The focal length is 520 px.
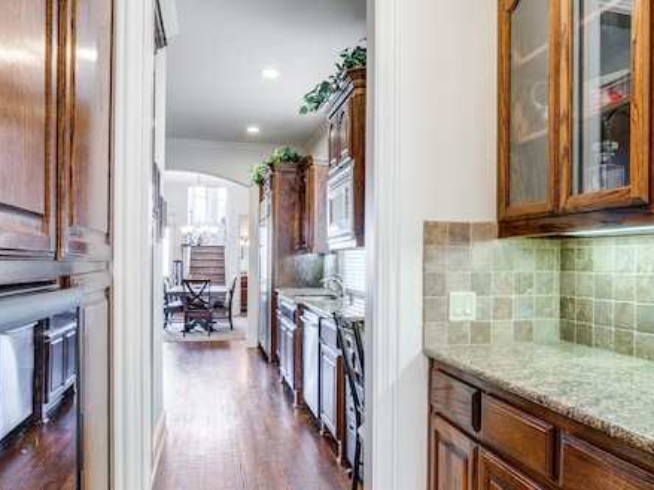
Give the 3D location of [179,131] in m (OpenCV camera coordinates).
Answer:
(-1.88, -1.44, 6.79)

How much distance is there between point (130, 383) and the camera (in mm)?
1698

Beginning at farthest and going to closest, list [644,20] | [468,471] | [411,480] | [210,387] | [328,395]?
[210,387]
[328,395]
[411,480]
[468,471]
[644,20]

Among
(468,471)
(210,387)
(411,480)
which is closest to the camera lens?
(468,471)

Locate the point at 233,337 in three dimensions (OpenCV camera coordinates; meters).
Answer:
(-1.52, 1.52, 8.46)

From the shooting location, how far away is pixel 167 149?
23.9 feet

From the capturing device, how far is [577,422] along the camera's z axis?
113 cm

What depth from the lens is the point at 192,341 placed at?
8012 mm

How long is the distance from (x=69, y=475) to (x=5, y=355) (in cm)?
46

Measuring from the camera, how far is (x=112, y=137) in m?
1.67

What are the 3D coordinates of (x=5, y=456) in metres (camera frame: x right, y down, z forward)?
(-0.46, 0.30, 0.74)

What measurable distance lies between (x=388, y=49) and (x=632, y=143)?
0.98 metres

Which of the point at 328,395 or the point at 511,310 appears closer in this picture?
the point at 511,310

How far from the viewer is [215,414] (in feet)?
13.7

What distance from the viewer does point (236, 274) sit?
12.7 meters

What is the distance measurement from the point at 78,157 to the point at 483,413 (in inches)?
51.5

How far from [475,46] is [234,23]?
2.21 metres

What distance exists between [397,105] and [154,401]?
2.33 meters

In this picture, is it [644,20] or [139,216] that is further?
[139,216]

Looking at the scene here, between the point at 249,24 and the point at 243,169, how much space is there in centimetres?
388

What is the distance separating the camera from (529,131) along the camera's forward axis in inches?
73.5

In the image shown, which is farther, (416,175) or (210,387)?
(210,387)

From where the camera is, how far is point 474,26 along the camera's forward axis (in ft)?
6.77
